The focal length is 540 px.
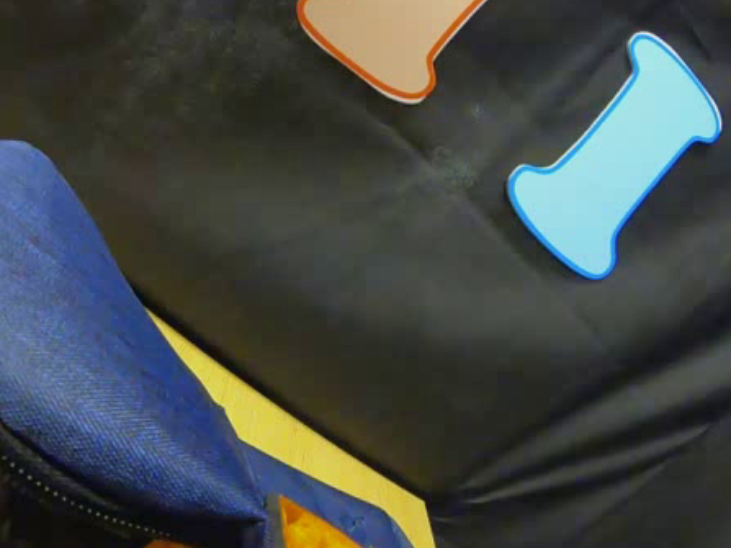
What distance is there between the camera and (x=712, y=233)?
1.741 ft

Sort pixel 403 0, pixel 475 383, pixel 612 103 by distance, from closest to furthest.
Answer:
1. pixel 403 0
2. pixel 612 103
3. pixel 475 383

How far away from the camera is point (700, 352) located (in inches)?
23.05

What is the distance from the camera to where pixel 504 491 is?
64.0 centimetres

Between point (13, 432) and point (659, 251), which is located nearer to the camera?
point (13, 432)

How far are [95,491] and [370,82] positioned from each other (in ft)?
1.42

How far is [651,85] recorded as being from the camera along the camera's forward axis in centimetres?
46.4

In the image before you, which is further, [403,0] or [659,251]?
[659,251]

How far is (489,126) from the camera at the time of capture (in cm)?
46.5

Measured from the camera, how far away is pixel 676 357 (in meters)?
0.58

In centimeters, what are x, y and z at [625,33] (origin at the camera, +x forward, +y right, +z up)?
(44.0, 28.2, 27.4)

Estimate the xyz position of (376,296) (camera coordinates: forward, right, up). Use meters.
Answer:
(0.522, 0.012, -0.026)

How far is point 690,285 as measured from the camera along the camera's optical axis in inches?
21.63

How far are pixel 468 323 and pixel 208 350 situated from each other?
0.28 meters

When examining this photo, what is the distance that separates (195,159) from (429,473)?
50.2 centimetres

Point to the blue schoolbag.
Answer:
(49,332)

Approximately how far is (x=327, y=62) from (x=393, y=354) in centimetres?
33.5

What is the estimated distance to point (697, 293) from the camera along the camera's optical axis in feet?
1.82
